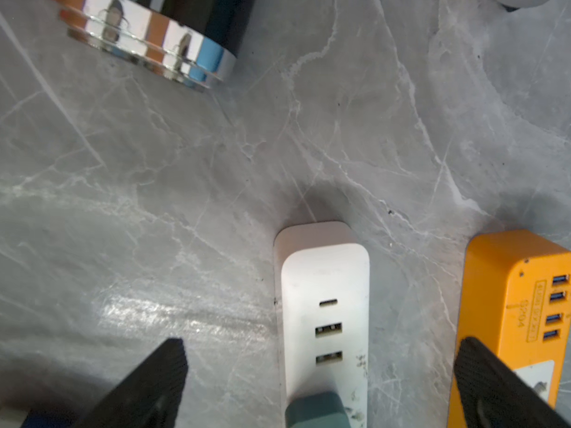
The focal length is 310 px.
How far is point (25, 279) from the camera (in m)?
0.128
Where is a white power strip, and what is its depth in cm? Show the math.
Location: (322, 265)
Endpoints: (279, 345), (368, 340)
Size in pixels = √((368 − 279)² + (345 − 340)²) = 89 px
Actual size ≈ 4.2 cm
Depth = focal length × actual size / size in pixels = 310 × 4.2 / 89 = 14.6 cm
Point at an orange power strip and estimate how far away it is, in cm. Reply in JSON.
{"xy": [521, 272], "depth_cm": 15.8}
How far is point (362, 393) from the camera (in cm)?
15.5
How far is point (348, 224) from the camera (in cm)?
16.2
